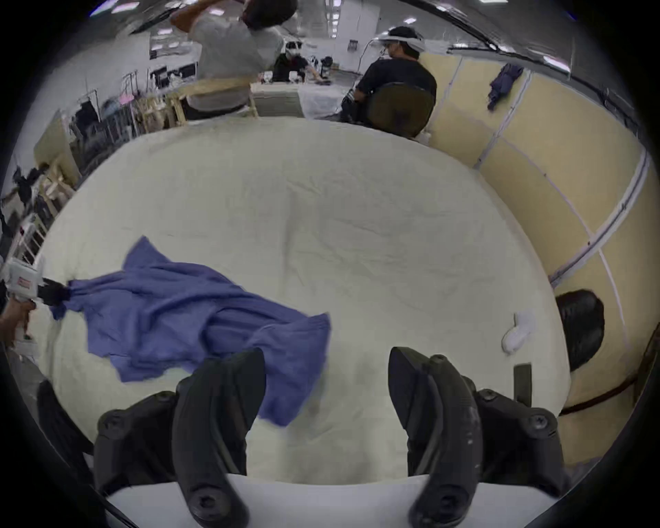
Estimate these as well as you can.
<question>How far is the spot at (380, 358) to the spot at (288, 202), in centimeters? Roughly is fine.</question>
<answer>It comes to 31 cm.</answer>
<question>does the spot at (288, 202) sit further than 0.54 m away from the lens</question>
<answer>No</answer>
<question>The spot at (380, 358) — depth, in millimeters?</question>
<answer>It's about 226 mm away.</answer>
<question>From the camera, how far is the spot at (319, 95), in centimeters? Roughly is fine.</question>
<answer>I'd say 127 cm.</answer>
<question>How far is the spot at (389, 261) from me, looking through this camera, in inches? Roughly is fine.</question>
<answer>Maybe 12 in.</answer>
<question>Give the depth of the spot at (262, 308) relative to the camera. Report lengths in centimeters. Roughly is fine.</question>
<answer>Looks like 22 cm.</answer>
